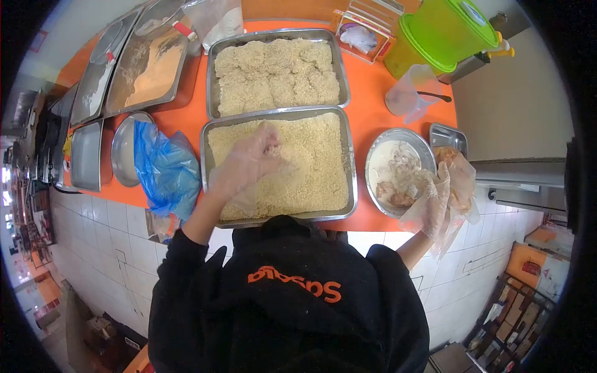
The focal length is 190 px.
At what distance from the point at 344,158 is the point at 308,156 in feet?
0.304

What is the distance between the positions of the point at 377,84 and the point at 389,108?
93 mm

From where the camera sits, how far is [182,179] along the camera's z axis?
1.482ft

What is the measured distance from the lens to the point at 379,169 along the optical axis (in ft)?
1.552

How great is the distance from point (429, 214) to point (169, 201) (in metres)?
0.600

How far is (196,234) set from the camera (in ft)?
0.984

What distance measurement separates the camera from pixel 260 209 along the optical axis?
477 mm

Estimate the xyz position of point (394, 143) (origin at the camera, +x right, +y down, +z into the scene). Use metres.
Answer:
(0.294, -0.117, 0.460)

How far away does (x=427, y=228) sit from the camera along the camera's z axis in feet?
1.039

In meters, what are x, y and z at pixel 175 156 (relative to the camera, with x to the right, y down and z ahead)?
(-0.274, -0.070, 0.407)

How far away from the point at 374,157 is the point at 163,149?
540mm

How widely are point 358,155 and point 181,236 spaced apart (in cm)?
50.5

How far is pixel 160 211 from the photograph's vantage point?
38.2cm

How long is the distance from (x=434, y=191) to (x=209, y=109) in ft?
1.907

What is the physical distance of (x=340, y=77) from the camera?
452 mm

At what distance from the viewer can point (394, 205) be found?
47.2 cm

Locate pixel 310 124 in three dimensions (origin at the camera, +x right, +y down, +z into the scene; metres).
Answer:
(0.060, -0.160, 0.480)

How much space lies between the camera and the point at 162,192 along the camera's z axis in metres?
0.390
